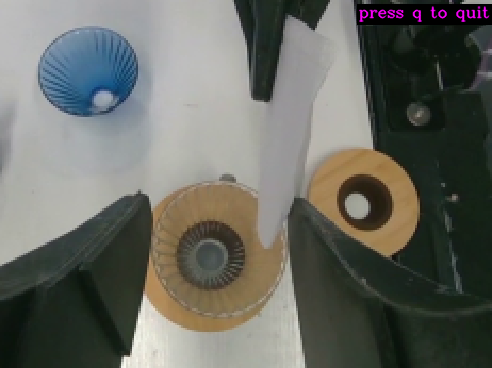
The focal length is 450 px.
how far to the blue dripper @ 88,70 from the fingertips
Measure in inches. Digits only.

14.9

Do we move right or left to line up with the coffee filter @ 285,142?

right

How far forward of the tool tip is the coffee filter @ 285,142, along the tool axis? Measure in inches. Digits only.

1.3

